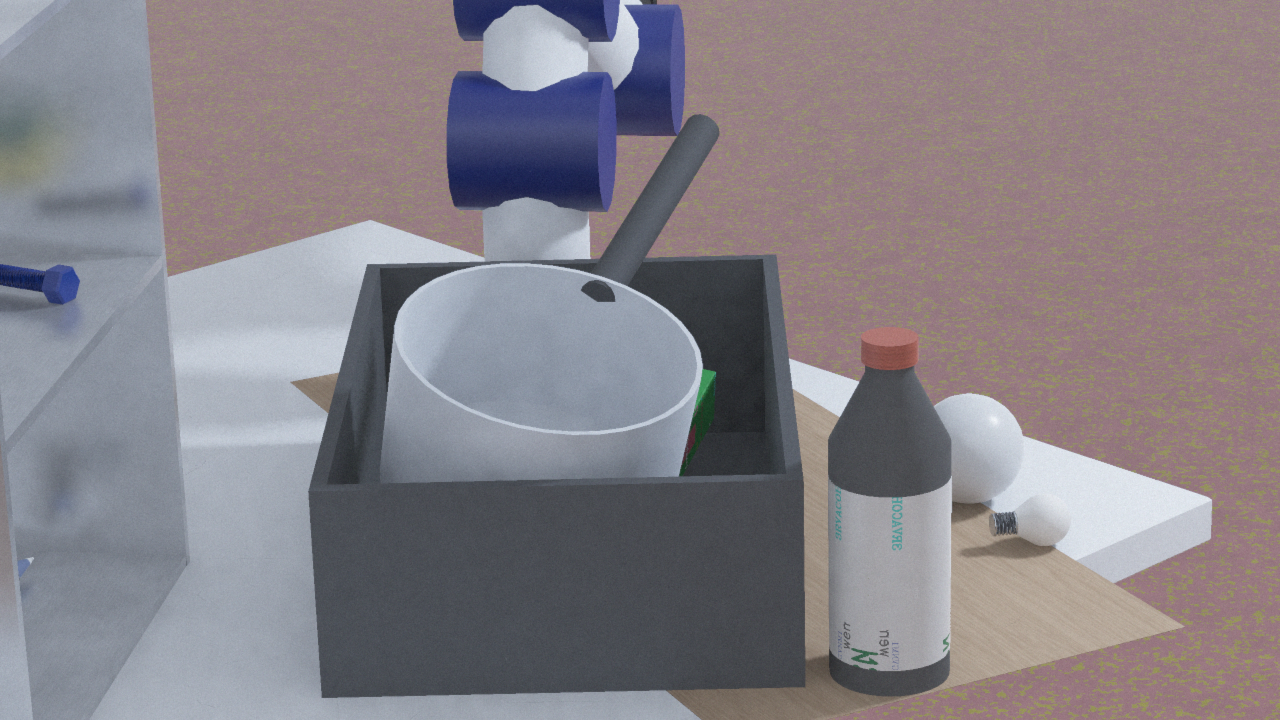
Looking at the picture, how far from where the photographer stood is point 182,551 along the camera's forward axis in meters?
1.91

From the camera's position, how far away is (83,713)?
1714 millimetres

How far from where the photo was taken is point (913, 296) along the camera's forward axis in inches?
198.30

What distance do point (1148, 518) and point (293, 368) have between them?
24.46 inches

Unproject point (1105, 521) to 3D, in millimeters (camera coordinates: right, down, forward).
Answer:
(279, 97, 1941)

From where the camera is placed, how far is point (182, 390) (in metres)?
2.19

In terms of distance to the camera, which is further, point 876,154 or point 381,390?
point 876,154

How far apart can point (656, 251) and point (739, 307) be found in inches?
127.13

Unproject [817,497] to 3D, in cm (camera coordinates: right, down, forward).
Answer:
(10.9, 8.4, 198.7)

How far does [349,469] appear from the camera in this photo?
1.83 m

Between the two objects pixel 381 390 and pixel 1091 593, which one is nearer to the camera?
pixel 1091 593

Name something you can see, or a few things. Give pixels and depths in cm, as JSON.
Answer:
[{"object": "bottle", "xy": [889, 528], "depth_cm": 169.1}, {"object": "bulb", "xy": [1034, 520], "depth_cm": 189.2}]

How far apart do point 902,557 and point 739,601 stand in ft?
0.30

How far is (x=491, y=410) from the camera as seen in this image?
187.2 cm

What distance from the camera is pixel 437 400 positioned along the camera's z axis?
5.625ft

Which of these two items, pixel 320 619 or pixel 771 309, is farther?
pixel 771 309

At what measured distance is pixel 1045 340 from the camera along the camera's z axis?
4832mm

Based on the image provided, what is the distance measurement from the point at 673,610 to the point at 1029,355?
3.10 meters
